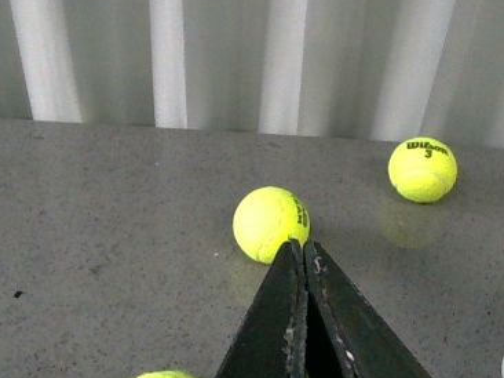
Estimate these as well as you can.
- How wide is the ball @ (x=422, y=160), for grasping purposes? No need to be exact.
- 7 cm
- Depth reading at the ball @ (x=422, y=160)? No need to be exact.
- 56 cm
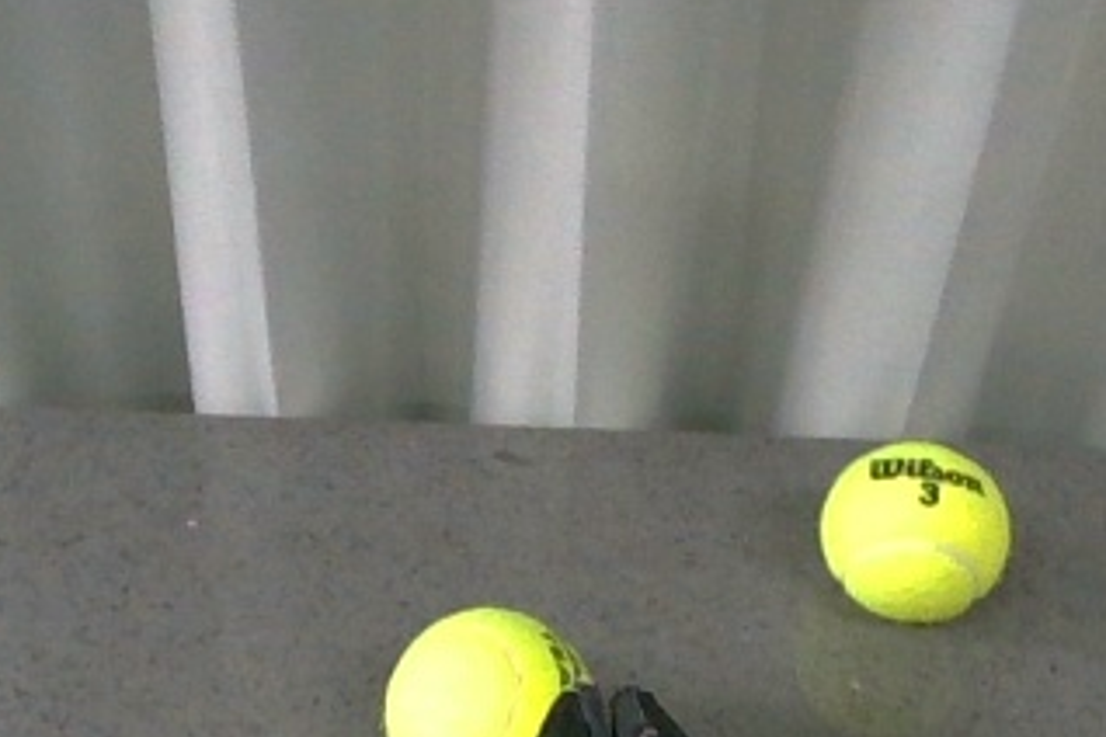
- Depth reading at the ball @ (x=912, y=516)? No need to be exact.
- 51 cm
